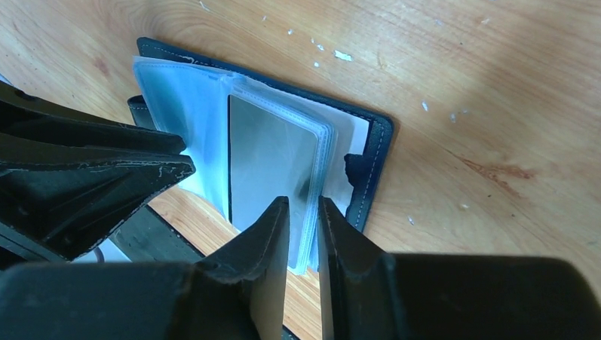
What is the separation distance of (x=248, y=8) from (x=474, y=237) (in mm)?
140

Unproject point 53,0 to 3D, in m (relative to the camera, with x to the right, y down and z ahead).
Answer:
(-0.181, -0.124, 0.234)

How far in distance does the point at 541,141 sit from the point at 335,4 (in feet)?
0.287

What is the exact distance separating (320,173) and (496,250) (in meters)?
0.080

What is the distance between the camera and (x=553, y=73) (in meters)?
0.096

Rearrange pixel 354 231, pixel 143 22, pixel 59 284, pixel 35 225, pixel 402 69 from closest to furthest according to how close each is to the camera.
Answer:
pixel 59 284, pixel 354 231, pixel 402 69, pixel 35 225, pixel 143 22

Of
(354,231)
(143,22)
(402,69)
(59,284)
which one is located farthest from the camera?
(143,22)

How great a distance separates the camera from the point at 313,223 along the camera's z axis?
0.558 ft

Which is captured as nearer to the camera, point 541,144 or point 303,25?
point 541,144

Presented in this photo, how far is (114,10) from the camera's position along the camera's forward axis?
0.199 metres

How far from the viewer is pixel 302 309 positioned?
0.763 ft

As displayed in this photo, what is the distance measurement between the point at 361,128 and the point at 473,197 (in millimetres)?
52

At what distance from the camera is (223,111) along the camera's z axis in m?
0.172

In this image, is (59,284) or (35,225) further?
(35,225)

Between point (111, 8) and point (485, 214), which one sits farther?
point (111, 8)

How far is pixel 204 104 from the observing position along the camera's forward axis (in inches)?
7.08

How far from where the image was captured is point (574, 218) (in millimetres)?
110

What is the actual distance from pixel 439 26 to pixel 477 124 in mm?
37

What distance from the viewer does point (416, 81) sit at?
0.119 m

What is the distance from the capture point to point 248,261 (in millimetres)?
76

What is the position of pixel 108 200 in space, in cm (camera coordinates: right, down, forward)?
(-10.3, 1.7, 17.4)

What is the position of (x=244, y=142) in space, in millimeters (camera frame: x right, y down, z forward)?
(-29, -14, 171)

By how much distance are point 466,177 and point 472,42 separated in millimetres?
50
